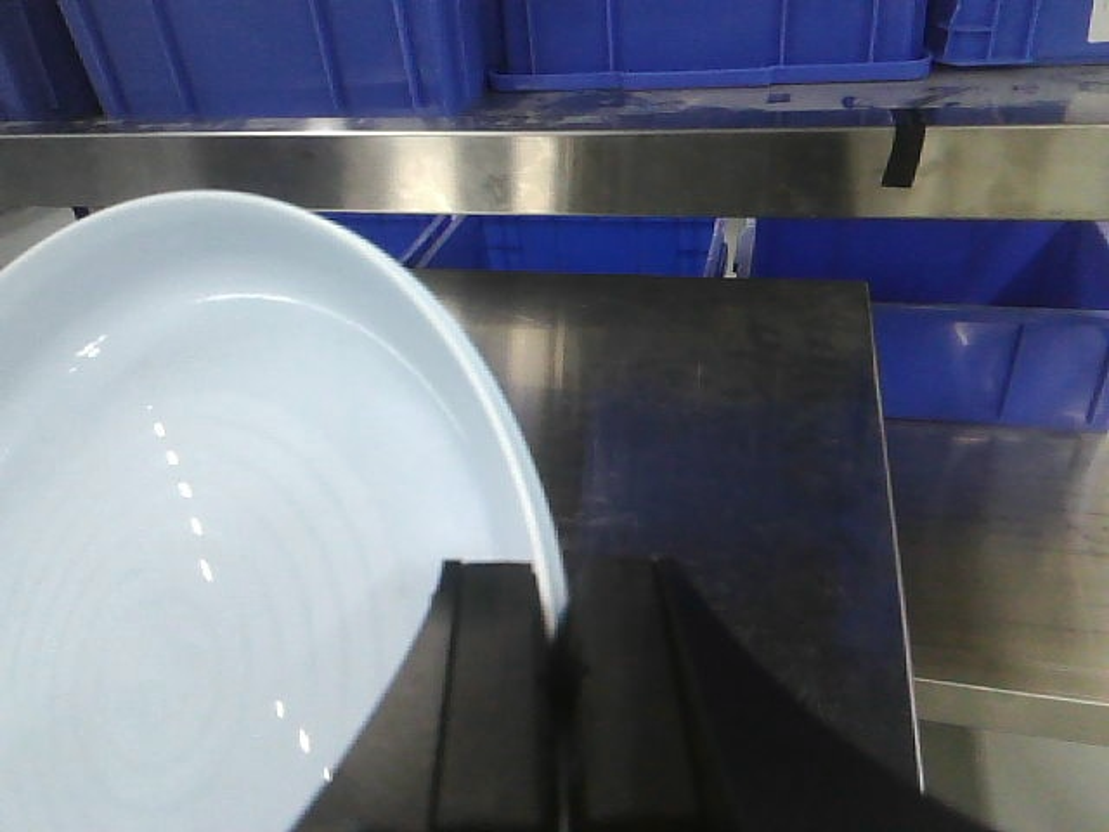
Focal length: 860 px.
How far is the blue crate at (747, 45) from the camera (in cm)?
67.8
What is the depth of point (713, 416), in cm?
48.5
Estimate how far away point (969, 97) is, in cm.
59.5
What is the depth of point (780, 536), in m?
0.40
